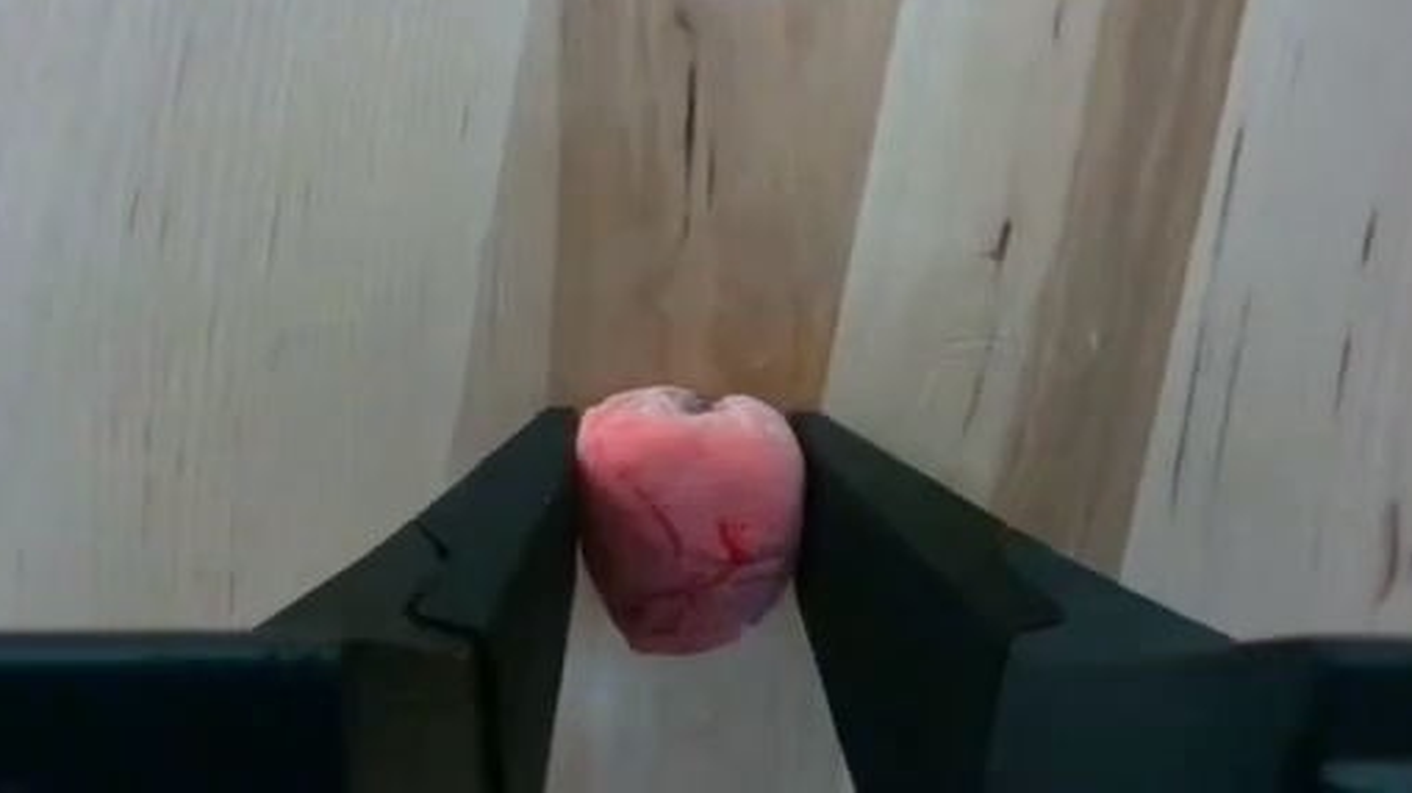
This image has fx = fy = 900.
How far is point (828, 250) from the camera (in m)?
0.11
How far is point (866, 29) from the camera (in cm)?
10.7
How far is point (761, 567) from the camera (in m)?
0.09
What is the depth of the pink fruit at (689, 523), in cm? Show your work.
Physical size ≈ 2.7 cm
Endpoints: (689, 392), (689, 652)
Size in the image = 652 - 392 = 260 px
Distance from the camera = focal length · physical size / size in the image = 900 · 2.7 / 260 = 9.3 cm
